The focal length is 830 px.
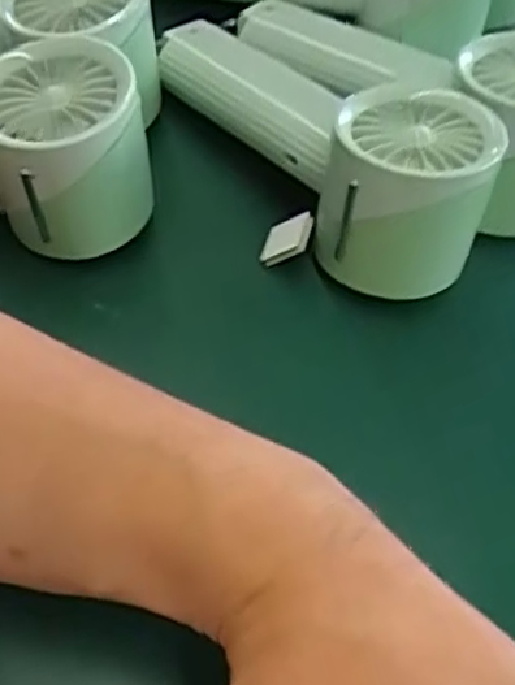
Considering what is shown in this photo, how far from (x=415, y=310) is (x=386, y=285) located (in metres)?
0.022

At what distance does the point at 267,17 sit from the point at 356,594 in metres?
0.313

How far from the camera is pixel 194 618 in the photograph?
0.211 m

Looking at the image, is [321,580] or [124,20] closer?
[321,580]

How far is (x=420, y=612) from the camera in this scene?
0.190 meters

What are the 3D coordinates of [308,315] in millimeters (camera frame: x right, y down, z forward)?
(21, -11, 355)

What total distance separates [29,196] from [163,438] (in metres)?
0.142

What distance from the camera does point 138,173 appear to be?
323mm

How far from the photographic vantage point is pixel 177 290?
0.350 m

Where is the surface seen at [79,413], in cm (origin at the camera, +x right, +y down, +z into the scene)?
(-4.6, 1.9, 21.0)

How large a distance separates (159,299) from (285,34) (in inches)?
5.58

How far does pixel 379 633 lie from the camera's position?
0.600 feet

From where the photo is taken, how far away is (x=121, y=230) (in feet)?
1.096

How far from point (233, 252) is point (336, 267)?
4.6 centimetres

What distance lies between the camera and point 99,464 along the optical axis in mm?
203

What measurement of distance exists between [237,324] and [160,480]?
162 millimetres

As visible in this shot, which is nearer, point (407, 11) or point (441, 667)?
point (441, 667)

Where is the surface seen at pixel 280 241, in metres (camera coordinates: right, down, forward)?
(0.009, -0.042, 0.351)

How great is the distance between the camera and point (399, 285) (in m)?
0.336

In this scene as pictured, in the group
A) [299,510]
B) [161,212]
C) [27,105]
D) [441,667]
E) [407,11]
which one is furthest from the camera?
[407,11]

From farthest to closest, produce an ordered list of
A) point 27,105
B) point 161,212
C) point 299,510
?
point 161,212 → point 27,105 → point 299,510

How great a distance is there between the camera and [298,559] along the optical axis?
19.5 centimetres
